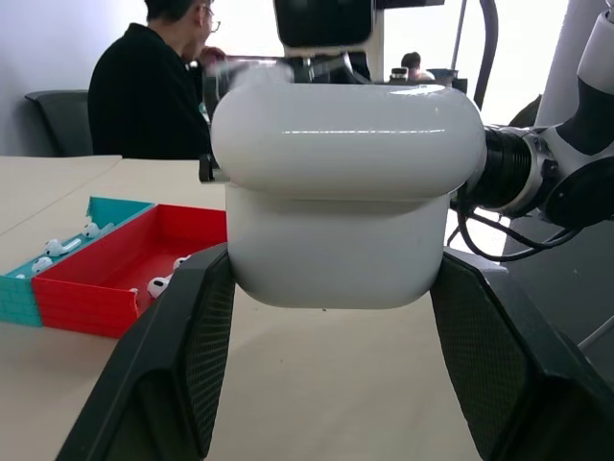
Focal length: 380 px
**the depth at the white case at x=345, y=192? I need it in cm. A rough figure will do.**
Close to 7 cm.

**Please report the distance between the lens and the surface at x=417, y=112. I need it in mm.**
The surface at x=417, y=112 sits about 68 mm away.

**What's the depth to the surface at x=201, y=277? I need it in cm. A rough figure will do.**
Depth: 8 cm.

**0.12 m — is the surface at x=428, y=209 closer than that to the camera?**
Yes

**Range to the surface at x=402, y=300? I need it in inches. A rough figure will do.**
Estimated at 3 in.

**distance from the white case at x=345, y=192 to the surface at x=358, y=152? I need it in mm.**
Somewhere around 8 mm.

